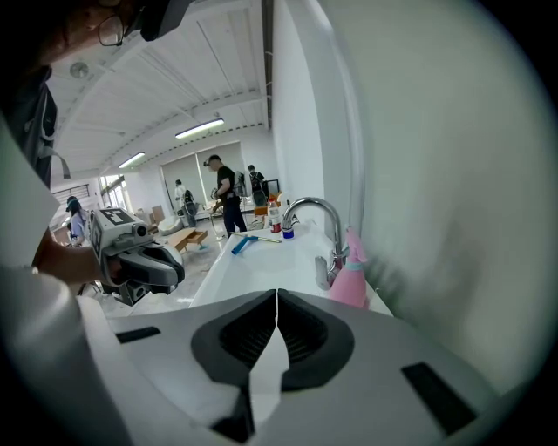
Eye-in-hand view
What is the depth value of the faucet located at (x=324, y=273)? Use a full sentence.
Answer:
From the lens, the faucet located at (x=324, y=273) is about 0.9 feet away.
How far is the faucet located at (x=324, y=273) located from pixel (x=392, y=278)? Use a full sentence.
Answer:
The 3D distance between the faucet located at (x=324, y=273) and pixel (x=392, y=278) comes to 1.1 feet.
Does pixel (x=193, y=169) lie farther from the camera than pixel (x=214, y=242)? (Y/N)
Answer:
Y
